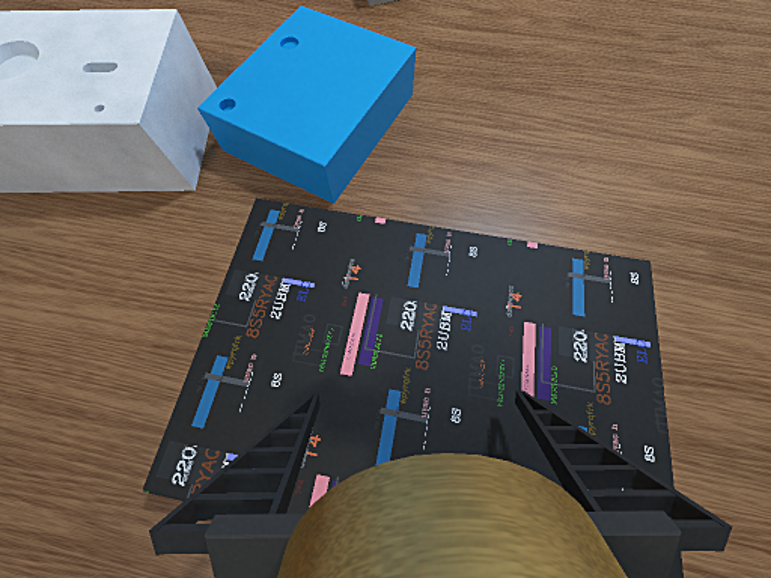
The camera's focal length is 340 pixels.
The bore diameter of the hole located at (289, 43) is 1.2 centimetres.
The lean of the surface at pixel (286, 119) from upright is 90 degrees.
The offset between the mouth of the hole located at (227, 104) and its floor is 0.5 centimetres.
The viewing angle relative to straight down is 21 degrees.
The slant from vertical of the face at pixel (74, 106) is 90 degrees.
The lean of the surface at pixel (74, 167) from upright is 0 degrees.
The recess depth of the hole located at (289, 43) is 0.3 centimetres.
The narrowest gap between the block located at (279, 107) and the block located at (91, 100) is 1.3 centimetres.
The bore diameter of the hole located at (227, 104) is 1.0 centimetres.
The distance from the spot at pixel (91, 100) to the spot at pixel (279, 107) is 9.6 centimetres.
